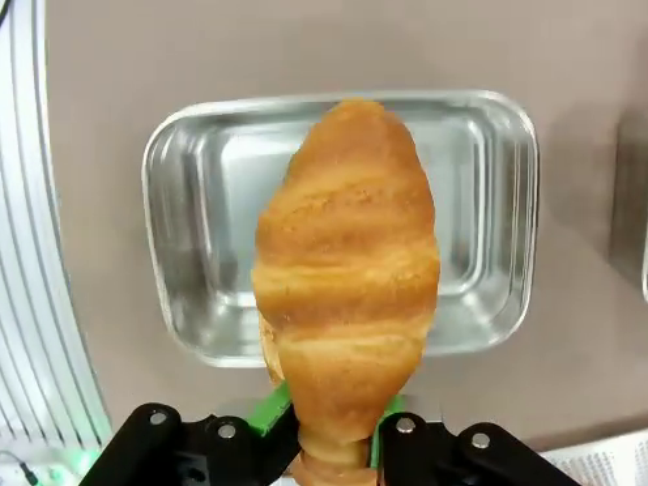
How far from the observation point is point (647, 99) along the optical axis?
24.3cm

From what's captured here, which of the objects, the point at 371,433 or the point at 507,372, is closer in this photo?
the point at 371,433

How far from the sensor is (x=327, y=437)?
0.372 feet

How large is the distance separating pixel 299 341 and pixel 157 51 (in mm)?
209

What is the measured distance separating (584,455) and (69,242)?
42.0cm

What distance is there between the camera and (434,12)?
0.236m

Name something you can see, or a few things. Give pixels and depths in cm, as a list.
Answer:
- croissant (344, 265): 10.9 cm
- open steel container (194, 241): 26.0 cm

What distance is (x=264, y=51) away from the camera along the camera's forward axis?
0.803 ft

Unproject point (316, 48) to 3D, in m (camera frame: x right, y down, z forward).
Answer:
(-0.005, -0.106, 0.244)

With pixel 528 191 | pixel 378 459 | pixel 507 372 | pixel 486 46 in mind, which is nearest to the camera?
pixel 378 459

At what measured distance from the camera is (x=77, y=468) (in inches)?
19.53

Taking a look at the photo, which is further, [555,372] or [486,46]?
[555,372]

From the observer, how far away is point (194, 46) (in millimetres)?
244

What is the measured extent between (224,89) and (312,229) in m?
0.172

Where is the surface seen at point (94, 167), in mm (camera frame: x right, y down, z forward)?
(-140, -45, 264)

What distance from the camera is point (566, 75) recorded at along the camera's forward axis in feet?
0.795

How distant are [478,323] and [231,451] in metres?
0.178

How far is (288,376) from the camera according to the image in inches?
4.43
